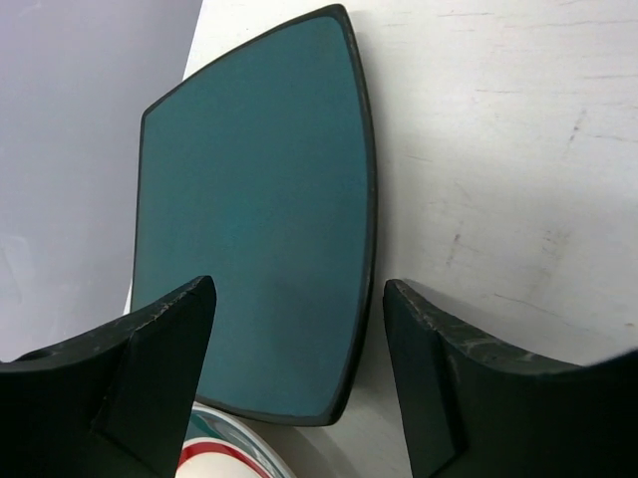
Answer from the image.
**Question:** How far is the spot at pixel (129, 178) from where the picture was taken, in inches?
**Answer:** ~12.9 in

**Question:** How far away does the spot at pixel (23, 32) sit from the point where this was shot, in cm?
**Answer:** ~25.4 cm

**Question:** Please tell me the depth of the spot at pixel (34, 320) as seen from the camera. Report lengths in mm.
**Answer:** ~314 mm

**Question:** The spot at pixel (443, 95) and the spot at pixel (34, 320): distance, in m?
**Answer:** ~0.342 m

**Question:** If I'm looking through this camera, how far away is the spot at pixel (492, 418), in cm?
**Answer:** ~5.8 cm

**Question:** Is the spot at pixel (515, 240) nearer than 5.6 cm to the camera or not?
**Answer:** no

